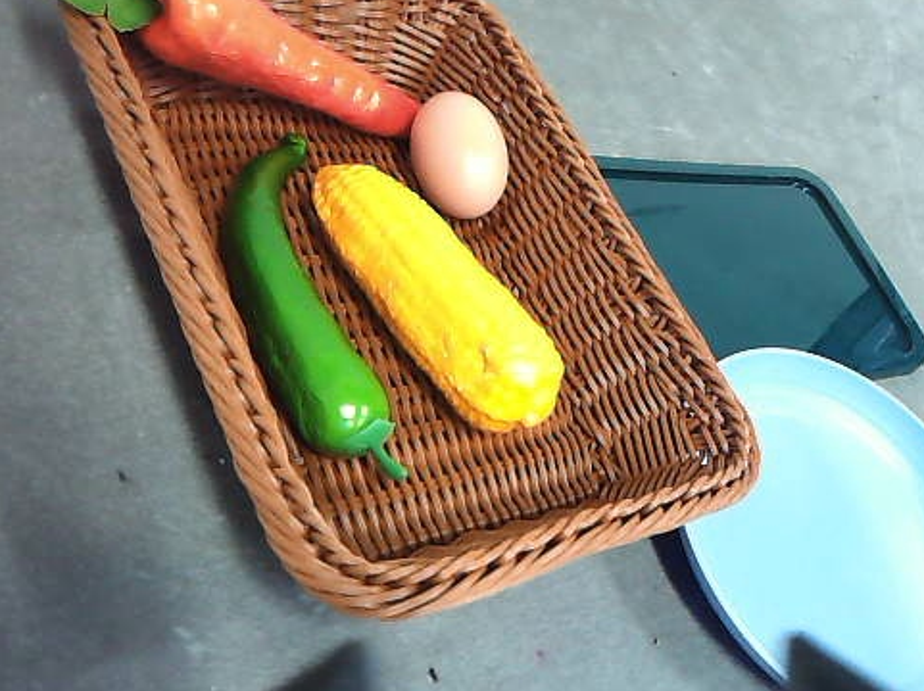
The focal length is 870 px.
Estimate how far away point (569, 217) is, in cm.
39.5
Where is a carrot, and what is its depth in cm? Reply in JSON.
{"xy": [279, 47], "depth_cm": 35.1}
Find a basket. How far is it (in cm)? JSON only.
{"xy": [690, 492], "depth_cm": 32.1}
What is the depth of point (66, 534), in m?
0.279
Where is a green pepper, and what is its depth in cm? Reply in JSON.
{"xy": [300, 333], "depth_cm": 30.4}
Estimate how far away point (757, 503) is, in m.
0.420
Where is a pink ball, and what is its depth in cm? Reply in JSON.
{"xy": [460, 150], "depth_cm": 38.4}
